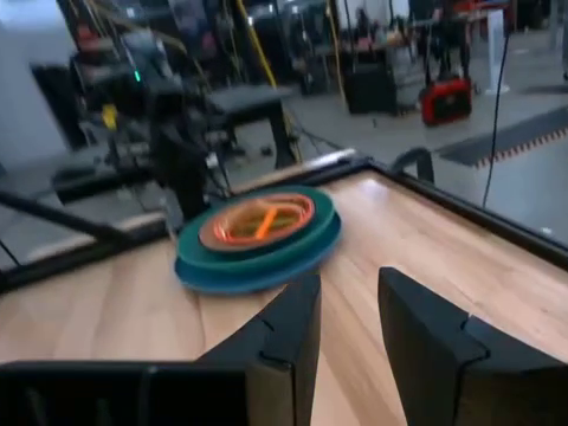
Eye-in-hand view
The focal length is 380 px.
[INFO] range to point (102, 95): 573 millimeters.
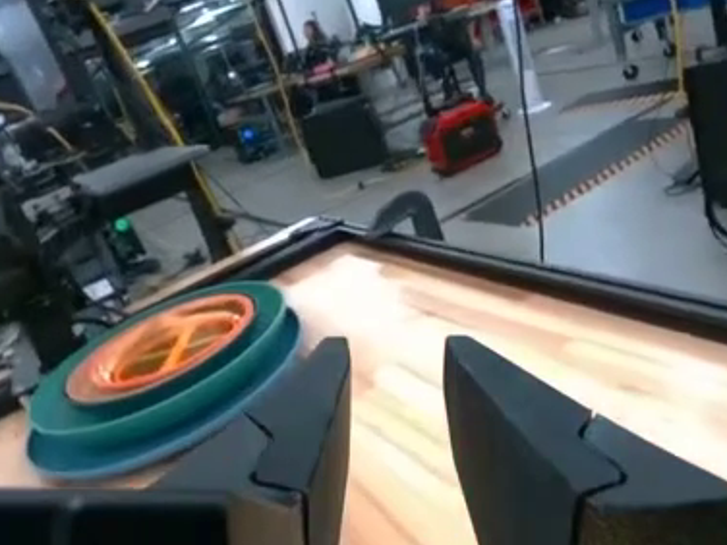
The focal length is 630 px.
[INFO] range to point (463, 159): 3917 millimeters.
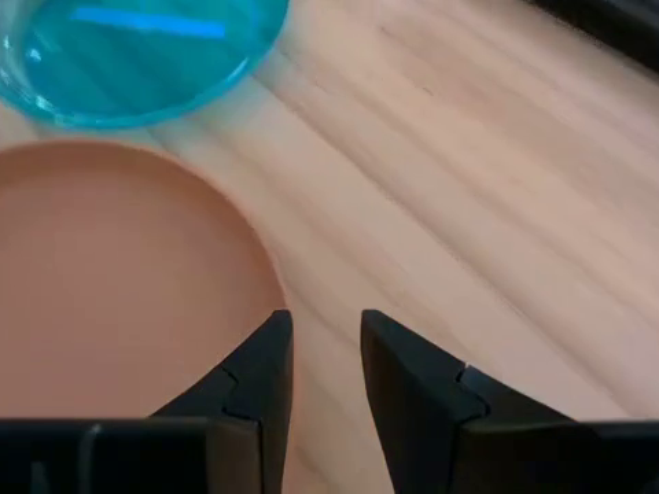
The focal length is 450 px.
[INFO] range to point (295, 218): 184 millimeters.
